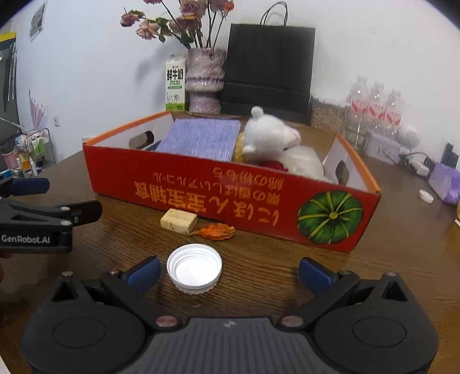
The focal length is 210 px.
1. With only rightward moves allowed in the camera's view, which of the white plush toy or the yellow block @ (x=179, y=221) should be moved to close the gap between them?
the yellow block
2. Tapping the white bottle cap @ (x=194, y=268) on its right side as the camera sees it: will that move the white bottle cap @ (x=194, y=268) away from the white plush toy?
yes
